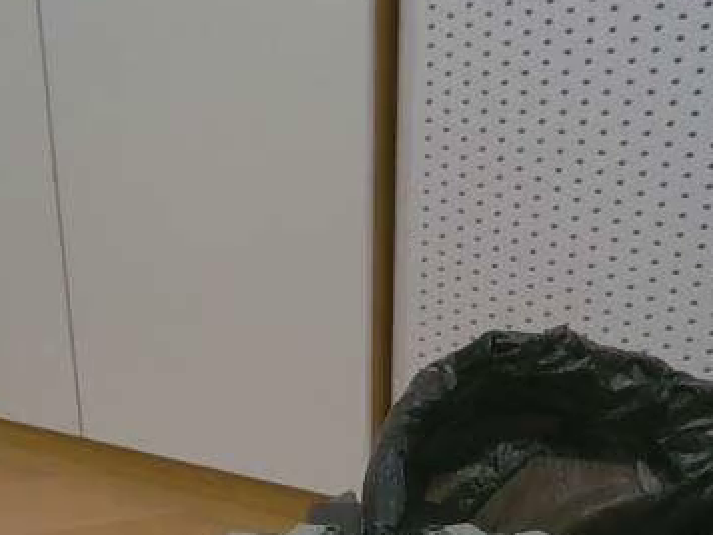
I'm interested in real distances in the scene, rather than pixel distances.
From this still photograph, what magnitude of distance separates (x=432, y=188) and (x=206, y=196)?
24.9 cm

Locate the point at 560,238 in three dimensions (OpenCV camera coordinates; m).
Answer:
(0.180, -0.024, 0.707)

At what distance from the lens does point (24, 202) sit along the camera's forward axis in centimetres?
94.9

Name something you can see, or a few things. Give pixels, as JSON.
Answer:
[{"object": "trash bin", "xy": [632, 484]}]

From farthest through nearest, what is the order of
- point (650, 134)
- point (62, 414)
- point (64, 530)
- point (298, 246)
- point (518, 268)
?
point (62, 414) > point (64, 530) > point (298, 246) > point (518, 268) > point (650, 134)

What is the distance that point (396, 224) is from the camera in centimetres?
78.6

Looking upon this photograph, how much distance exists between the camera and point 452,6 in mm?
715

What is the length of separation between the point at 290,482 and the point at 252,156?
35.9cm

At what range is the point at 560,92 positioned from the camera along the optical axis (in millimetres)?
687

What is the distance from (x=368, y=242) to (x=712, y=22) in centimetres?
34.4

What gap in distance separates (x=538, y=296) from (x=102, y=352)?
20.87 inches

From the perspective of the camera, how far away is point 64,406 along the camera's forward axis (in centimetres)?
99.0

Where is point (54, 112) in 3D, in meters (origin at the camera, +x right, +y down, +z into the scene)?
(-0.345, -0.176, 0.905)

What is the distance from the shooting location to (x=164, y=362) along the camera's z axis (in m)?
0.91

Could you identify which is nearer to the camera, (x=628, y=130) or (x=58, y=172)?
(x=628, y=130)

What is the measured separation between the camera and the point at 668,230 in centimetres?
66.6

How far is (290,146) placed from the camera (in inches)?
31.23

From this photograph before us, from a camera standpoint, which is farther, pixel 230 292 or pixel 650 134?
pixel 230 292
